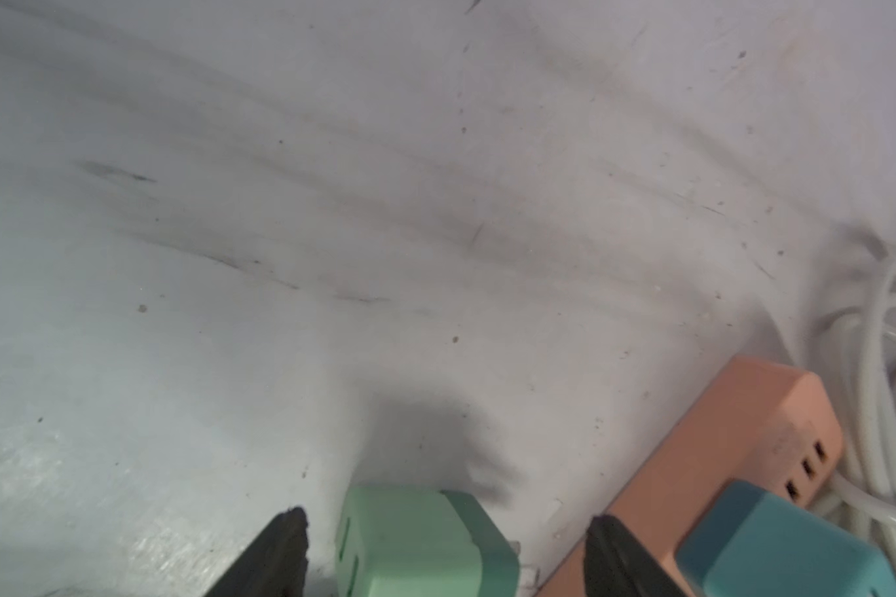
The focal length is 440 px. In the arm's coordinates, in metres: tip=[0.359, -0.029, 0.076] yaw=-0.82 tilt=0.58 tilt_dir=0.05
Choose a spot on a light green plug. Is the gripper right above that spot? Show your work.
Light green plug: pixel (426, 569)
Spot straight below the gripper: (385, 442)
Offset right in the image ≈ 0.001 m
Offset up in the image ≈ -0.019 m
Image right, in the arm's axes = (cos(yaw), sin(yaw)) = (cos(-0.82), sin(-0.82)) = (0.682, -0.731)
Image up, in the arm's axes = (-sin(yaw), cos(yaw)) = (0.731, 0.682)
Move = offset right · image right + offset up · image up = 0.001 · (0.682, -0.731) + (-0.019) · (0.731, 0.682) = (-0.013, -0.014) m
Target = tip + move = (0.359, -0.029) + (-0.013, -0.014) = (0.346, -0.043) m
Length of the move = √((-0.013)² + (-0.014)²) = 0.019 m
Lined up (within 0.02 m)? 0.019 < 0.02, so yes
